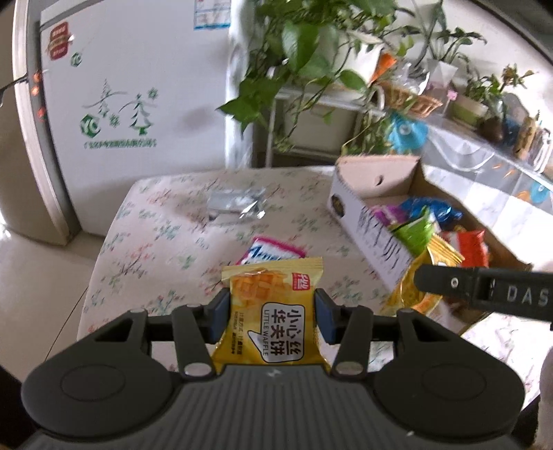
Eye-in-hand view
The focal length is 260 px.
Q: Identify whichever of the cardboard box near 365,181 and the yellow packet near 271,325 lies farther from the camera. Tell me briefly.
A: The cardboard box.
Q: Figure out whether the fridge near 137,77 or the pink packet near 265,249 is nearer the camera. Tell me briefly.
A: The pink packet, it seems.
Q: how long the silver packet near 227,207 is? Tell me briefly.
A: Estimated 7.8 cm.
